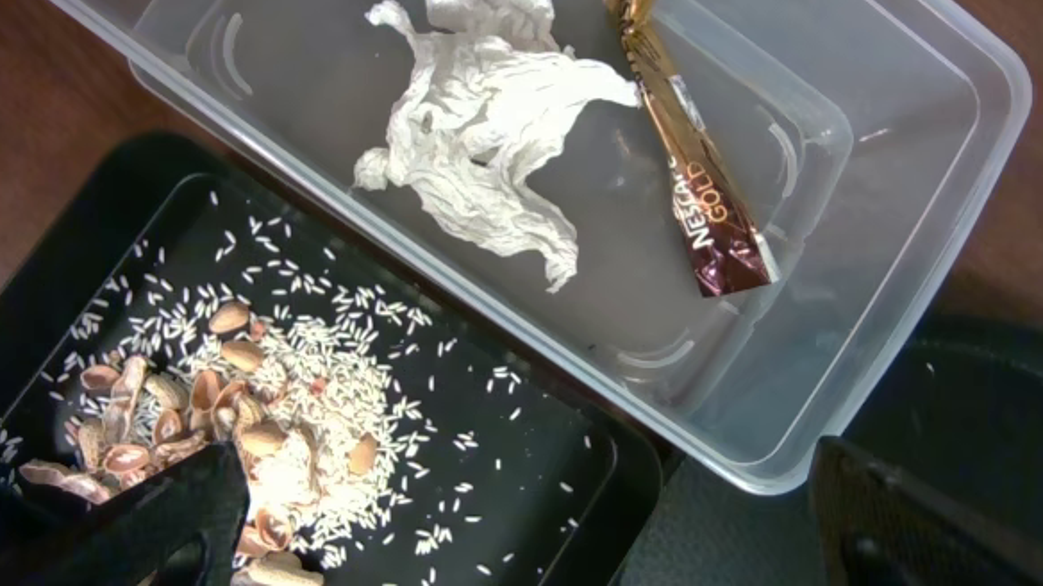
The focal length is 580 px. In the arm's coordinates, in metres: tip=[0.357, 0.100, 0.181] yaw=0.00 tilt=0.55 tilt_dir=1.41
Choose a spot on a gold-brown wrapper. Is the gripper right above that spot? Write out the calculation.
Gold-brown wrapper: pixel (731, 258)
Where the gripper would land: (489, 370)
Error right in the picture ≈ 0.110 m
Error up in the picture ≈ 0.054 m
Picture right, in the arm's axes = (cos(yaw), sin(yaw)) = (cos(0.00), sin(0.00)) = (1.000, 0.000)
Picture up, in the arm's axes = (-sin(yaw), cos(yaw)) = (0.000, 1.000)
Move = error right * picture right + error up * picture up = 0.110 * (1.000, 0.000) + 0.054 * (0.000, 1.000) = (0.110, 0.054) m
Target = tip + move = (0.357, 0.100) + (0.110, 0.054) = (0.467, 0.154) m
Length of the move = sqrt(0.110^2 + 0.054^2) = 0.123 m
Lined up (within 0.02 m)? 0.123 >= 0.02, so no
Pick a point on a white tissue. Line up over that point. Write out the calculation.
White tissue: pixel (500, 92)
Where the gripper would land: (489, 370)
Error right in the picture ≈ 0.000 m
Error up in the picture ≈ 0.119 m
Picture right, in the arm's axes = (cos(yaw), sin(yaw)) = (cos(0.00), sin(0.00)) = (1.000, 0.000)
Picture up, in the arm's axes = (-sin(yaw), cos(yaw)) = (0.000, 1.000)
Move = error right * picture right + error up * picture up = 0.000 * (1.000, 0.000) + 0.119 * (0.000, 1.000) = (0.000, 0.119) m
Target = tip + move = (0.357, 0.100) + (0.000, 0.119) = (0.357, 0.219) m
Length of the move = sqrt(0.000^2 + 0.119^2) = 0.119 m
Lined up before moving (within 0.02 m)? 0.119 >= 0.02, so no
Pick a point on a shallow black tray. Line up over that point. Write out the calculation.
Shallow black tray: pixel (143, 204)
Where the gripper would land: (489, 370)
Error right in the picture ≈ -0.161 m
Error up in the picture ≈ 0.075 m
Picture right, in the arm's axes = (cos(yaw), sin(yaw)) = (cos(0.00), sin(0.00)) = (1.000, 0.000)
Picture up, in the arm's axes = (-sin(yaw), cos(yaw)) = (0.000, 1.000)
Move = error right * picture right + error up * picture up = -0.161 * (1.000, 0.000) + 0.075 * (0.000, 1.000) = (-0.161, 0.075) m
Target = tip + move = (0.357, 0.100) + (-0.161, 0.075) = (0.196, 0.175) m
Length of the move = sqrt((-0.161)^2 + 0.075^2) = 0.178 m
Lined up before moving (within 0.02 m)? 0.178 >= 0.02, so no
